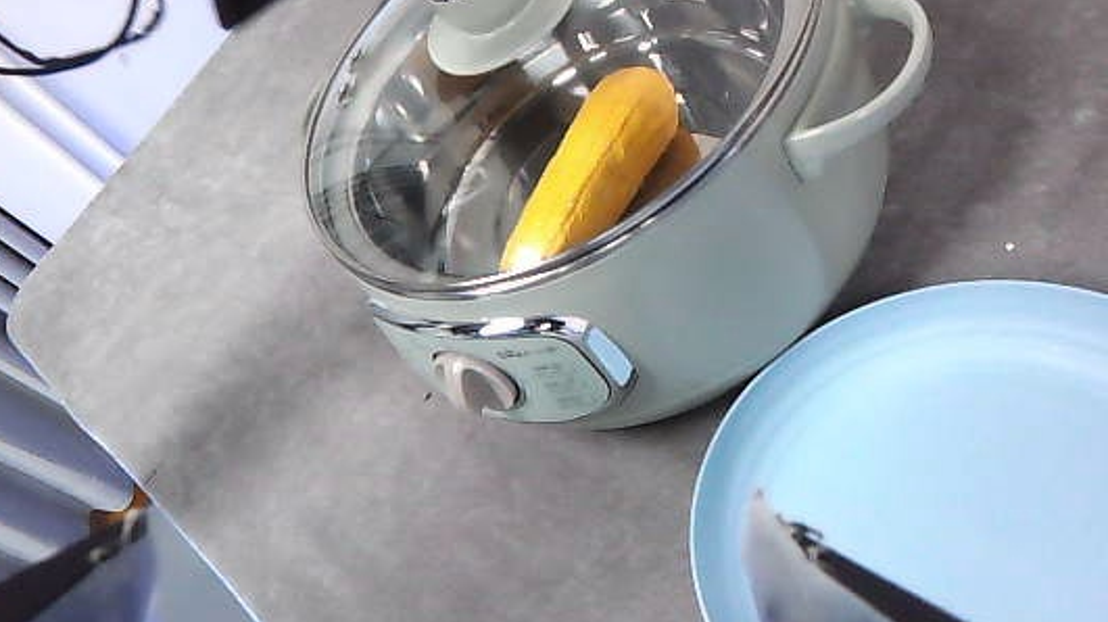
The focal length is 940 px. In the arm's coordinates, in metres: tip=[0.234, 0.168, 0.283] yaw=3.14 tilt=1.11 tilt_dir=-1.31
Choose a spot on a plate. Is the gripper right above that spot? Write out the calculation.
Plate: at (942, 464)
Going straight down, the gripper lands: below the image
Error right in the image ≈ 0.081 m
Error up in the image ≈ 0.131 m
Image right, in the arm's axes = (cos(yaw), sin(yaw)) = (cos(3.14), sin(3.14)) = (-1.000, 0.002)
Image up, in the arm's axes = (-sin(yaw), cos(yaw)) = (-0.002, -1.000)
Move = error right × image right + error up × image up = 0.081 × (-1.000, 0.002) + 0.131 × (-0.002, -1.000) = (-0.081, -0.131) m
Goal = tip + move = (0.234, 0.168) + (-0.081, -0.131) = (0.153, 0.037) m
Distance to move = √((-0.081)² + (-0.131)²) = 0.154 m
Lined up (within 0.02 m)? 0.154 ≥ 0.02, so no
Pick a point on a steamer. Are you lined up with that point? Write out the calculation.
Steamer: at (691, 297)
Going straight down, the gripper lands: below the image
Error right in the image ≈ 0.014 m
Error up in the image ≈ 0.180 m
Image right, in the arm's axes = (cos(yaw), sin(yaw)) = (cos(3.14), sin(3.14)) = (-1.000, 0.002)
Image up, in the arm's axes = (-sin(yaw), cos(yaw)) = (-0.002, -1.000)
Move = error right × image right + error up × image up = 0.014 × (-1.000, 0.002) + 0.180 × (-0.002, -1.000) = (-0.014, -0.180) m
Goal = tip + move = (0.234, 0.168) + (-0.014, -0.180) = (0.220, -0.012) m
Distance to move = √((-0.014)² + (-0.180)²) = 0.181 m
Lined up (within 0.02 m)? 0.181 ≥ 0.02, so no
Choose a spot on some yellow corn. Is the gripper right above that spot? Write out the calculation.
Yellow corn: at (591, 170)
Going straight down, the gripper lands: below the image
Error right in the image ≈ -0.018 m
Error up in the image ≈ 0.269 m
Image right, in the arm's axes = (cos(yaw), sin(yaw)) = (cos(3.14), sin(3.14)) = (-1.000, 0.002)
Image up, in the arm's axes = (-sin(yaw), cos(yaw)) = (-0.002, -1.000)
Move = error right × image right + error up × image up = -0.018 × (-1.000, 0.002) + 0.269 × (-0.002, -1.000) = (0.017, -0.269) m
Goal = tip + move = (0.234, 0.168) + (0.017, -0.269) = (0.251, -0.101) m
Distance to move = √(0.017² + (-0.269)²) = 0.270 m
Lined up (within 0.02 m)? 0.270 ≥ 0.02, so no
